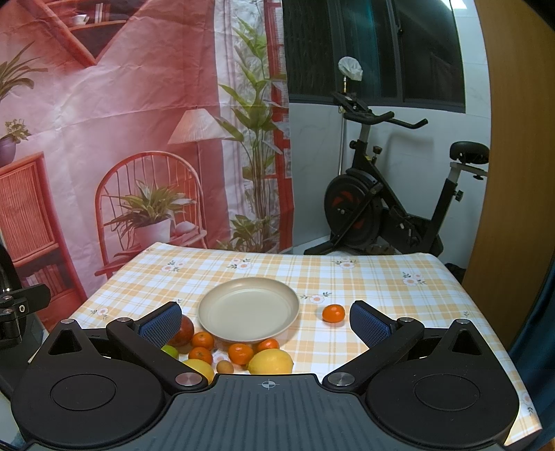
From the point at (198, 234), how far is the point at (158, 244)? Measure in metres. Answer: 0.194 metres
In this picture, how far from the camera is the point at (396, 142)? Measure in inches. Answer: 54.8 inches
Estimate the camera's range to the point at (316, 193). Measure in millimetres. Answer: 1780 millimetres
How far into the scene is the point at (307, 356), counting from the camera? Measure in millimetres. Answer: 393 millimetres
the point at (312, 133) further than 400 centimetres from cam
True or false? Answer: false
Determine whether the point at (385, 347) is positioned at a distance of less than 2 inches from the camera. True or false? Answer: false
